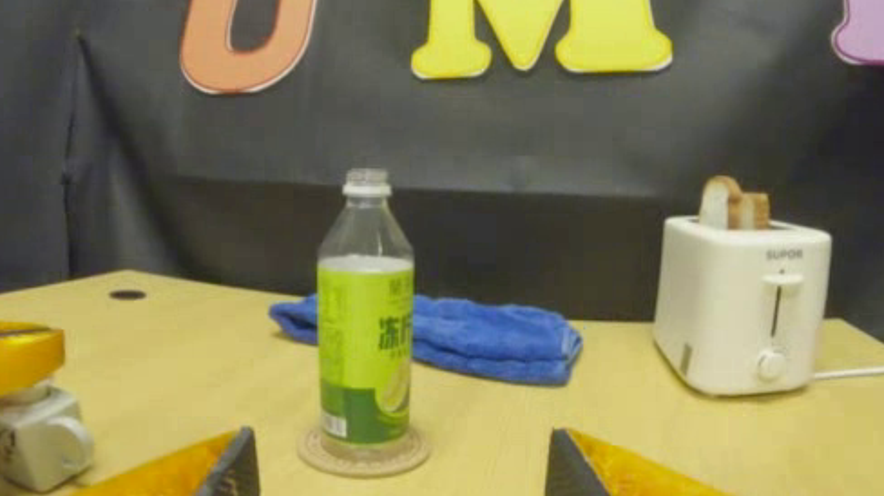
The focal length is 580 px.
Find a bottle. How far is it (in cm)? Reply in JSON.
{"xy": [365, 272], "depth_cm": 33.6}
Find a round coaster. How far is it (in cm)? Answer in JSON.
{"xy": [365, 462], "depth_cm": 34.0}
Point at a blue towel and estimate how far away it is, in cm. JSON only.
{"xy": [509, 344], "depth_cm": 53.6}
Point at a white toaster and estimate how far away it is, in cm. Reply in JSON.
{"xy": [743, 276], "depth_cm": 41.2}
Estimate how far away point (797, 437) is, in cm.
32.9
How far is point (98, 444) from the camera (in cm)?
33.2
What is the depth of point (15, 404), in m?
0.247
